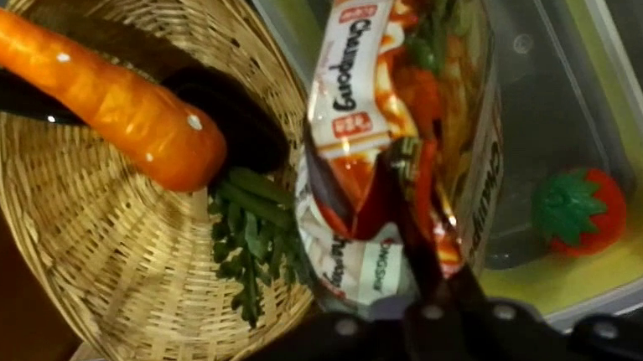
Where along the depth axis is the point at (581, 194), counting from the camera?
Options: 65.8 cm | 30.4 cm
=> 30.4 cm
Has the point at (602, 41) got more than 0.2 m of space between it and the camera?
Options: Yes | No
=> Yes
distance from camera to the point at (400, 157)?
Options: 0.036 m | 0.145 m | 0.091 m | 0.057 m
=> 0.145 m
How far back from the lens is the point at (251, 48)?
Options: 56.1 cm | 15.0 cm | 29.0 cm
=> 29.0 cm
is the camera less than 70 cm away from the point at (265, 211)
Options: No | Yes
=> Yes
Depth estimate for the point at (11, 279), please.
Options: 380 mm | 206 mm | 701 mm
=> 380 mm
